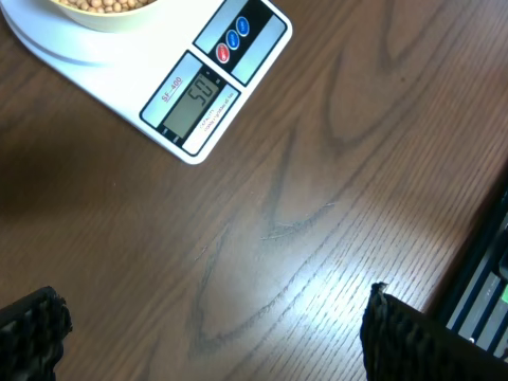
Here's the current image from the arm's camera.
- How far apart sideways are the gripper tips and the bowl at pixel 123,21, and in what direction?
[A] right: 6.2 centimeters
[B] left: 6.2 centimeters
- [B]
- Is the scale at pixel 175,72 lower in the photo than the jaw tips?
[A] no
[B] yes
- [A]
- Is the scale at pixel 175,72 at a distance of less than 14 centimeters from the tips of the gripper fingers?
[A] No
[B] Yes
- [A]
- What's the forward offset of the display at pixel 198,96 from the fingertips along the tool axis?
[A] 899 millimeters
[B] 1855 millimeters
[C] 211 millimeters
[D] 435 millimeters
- [C]
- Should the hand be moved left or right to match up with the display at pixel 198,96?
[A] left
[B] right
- [A]
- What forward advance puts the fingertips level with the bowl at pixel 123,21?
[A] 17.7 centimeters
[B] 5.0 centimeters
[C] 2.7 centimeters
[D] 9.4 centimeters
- [A]
